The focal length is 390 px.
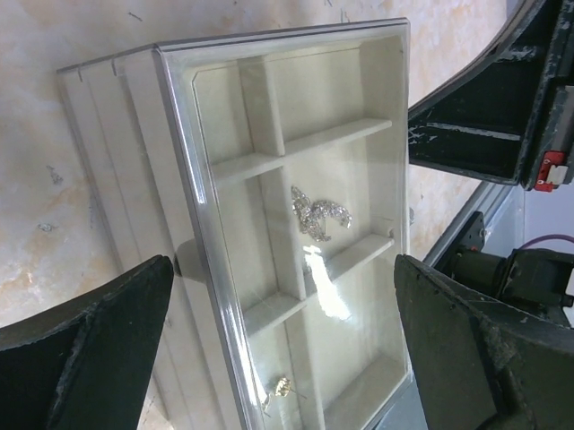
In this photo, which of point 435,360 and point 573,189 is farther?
point 573,189

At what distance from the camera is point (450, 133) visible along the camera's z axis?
0.693 feet

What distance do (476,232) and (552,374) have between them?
578mm

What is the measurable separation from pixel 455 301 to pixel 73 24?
7.78 inches

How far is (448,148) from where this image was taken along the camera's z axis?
21.5 centimetres

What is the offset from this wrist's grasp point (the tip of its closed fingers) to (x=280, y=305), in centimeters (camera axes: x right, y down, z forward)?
(-0.1, 2.4, 3.9)

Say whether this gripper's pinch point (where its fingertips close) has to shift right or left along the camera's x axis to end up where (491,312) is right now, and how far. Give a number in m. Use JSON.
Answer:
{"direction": "right", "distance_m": 0.049}

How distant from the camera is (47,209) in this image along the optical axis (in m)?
0.18

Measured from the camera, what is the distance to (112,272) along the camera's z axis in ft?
0.70

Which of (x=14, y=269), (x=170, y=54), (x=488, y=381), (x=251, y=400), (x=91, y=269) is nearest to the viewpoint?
(x=488, y=381)

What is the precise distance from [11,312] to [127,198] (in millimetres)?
86

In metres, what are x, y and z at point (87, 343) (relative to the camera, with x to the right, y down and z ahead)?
(-0.044, 0.028, 0.084)

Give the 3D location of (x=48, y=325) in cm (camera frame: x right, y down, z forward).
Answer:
(-4.9, 2.3, 7.9)

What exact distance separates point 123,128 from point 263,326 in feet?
0.34

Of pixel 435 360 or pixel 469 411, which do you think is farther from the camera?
pixel 435 360

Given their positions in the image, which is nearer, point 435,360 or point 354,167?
point 435,360

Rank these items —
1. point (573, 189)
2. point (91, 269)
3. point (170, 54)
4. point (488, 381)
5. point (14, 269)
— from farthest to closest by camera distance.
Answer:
1. point (573, 189)
2. point (91, 269)
3. point (14, 269)
4. point (170, 54)
5. point (488, 381)

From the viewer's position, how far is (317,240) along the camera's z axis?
0.681 ft

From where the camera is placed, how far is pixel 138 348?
0.371 feet

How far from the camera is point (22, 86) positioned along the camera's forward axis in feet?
0.55

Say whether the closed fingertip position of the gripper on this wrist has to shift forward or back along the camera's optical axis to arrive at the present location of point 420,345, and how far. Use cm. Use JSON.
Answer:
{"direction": "back", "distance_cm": 2.8}

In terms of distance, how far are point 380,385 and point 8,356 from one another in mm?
247

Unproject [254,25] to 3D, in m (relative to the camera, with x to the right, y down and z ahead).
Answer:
(-0.021, -0.123, 0.250)

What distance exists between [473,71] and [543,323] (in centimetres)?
15.0

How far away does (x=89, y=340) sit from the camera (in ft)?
0.28

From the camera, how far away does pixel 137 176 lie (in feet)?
0.48

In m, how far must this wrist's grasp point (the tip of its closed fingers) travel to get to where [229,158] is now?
0.05
